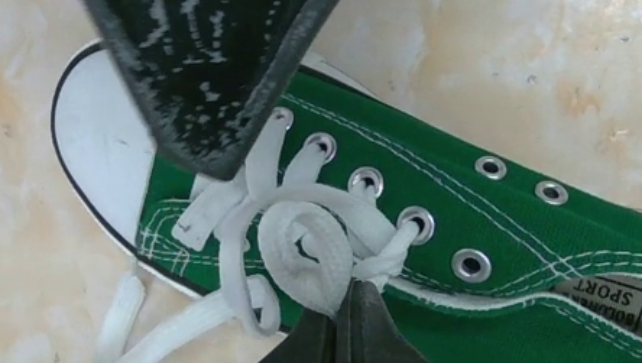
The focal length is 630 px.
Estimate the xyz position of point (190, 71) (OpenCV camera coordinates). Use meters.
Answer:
(-0.019, -0.016, 0.092)

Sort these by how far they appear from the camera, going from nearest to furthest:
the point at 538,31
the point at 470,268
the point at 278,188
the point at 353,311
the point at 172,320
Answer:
the point at 353,311, the point at 470,268, the point at 278,188, the point at 538,31, the point at 172,320

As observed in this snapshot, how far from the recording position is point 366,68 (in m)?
0.225

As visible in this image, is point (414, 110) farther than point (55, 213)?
No

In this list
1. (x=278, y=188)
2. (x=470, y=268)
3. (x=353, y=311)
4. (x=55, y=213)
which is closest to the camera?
(x=353, y=311)

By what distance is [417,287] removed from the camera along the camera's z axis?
0.497 ft

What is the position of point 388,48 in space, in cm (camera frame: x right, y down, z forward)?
(2.4, -4.7, 22.3)

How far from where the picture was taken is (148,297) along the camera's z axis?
25.1 cm

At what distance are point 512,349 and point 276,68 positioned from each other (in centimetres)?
9.9

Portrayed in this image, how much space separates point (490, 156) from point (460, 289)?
0.042m

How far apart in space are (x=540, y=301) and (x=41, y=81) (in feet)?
0.740

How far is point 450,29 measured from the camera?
8.49 inches

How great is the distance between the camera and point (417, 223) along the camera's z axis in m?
0.155

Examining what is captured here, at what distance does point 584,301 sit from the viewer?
0.471ft

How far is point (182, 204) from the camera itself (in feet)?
0.646

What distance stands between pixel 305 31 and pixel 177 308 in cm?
18.0

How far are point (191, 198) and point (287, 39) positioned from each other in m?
0.112

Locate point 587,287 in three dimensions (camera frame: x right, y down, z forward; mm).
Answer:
(63, 25, 144)

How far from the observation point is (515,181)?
6.58 inches

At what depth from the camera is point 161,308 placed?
0.249 m

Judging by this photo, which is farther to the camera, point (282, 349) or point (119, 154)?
point (119, 154)

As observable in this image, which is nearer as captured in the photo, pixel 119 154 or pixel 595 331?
pixel 595 331

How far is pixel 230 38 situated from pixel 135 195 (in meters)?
0.129
